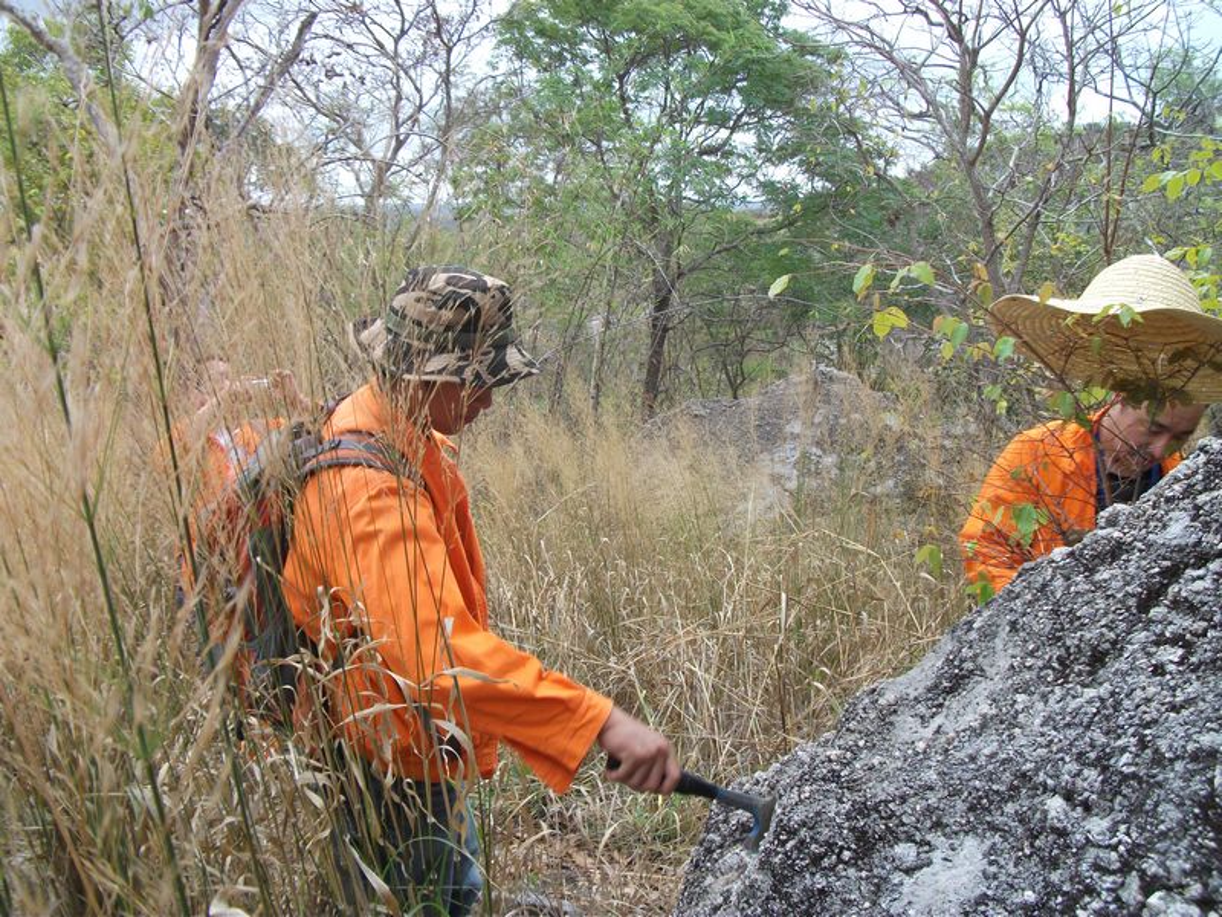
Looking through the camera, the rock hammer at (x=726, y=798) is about 216.6 centimetres away.
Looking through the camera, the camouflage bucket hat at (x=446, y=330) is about 213.9 centimetres away.
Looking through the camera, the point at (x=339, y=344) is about 203.9 centimetres away.
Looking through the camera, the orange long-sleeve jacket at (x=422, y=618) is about 216.3 centimetres away.
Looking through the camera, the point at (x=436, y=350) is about 213.5 centimetres away.
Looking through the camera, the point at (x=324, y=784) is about 193.6 centimetres away.
